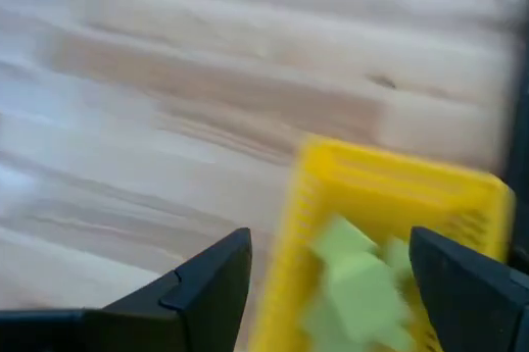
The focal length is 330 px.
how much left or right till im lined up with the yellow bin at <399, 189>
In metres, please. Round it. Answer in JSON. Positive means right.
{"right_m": 0.05}
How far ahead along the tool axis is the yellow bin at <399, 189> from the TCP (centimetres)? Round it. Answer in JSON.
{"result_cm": 11}
